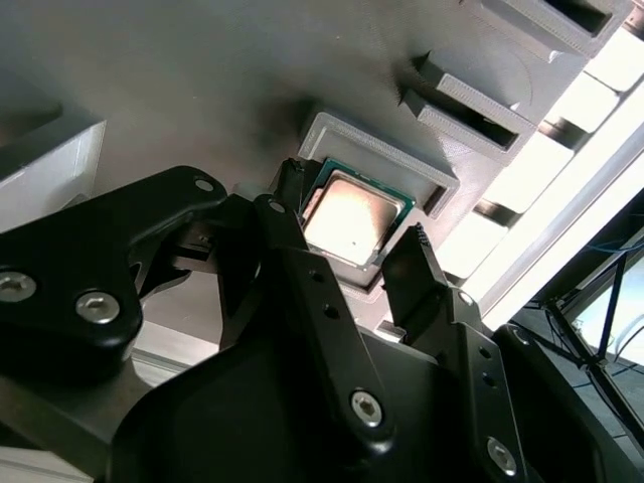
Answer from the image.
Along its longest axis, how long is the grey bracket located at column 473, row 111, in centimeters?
3.6

